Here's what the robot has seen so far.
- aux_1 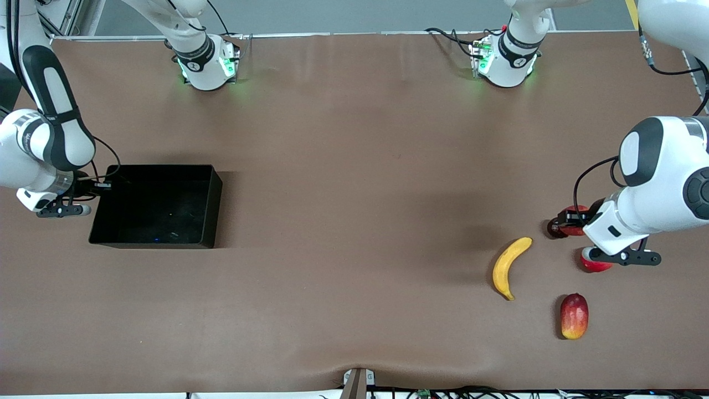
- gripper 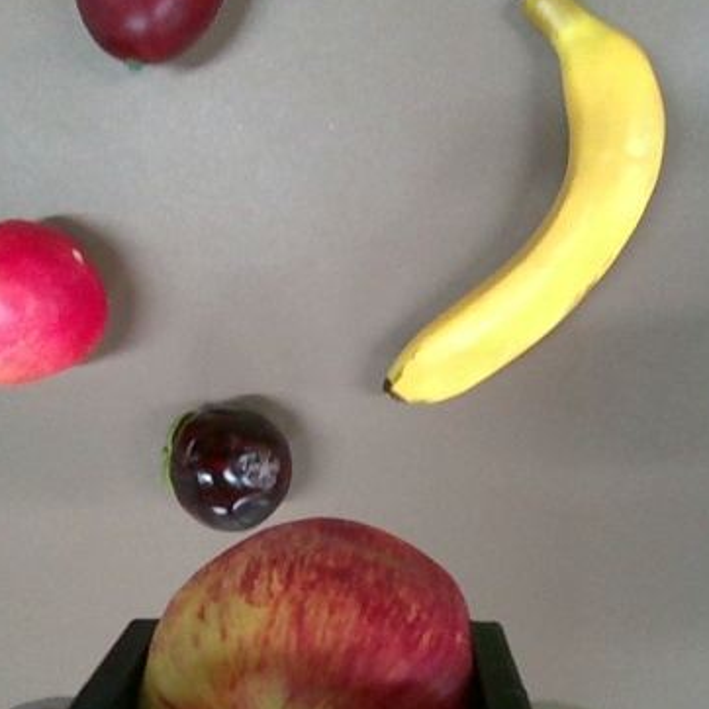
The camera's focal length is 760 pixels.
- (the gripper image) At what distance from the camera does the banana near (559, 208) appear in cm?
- 32.7 cm.
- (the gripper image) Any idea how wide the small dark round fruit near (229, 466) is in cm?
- 5.8 cm.
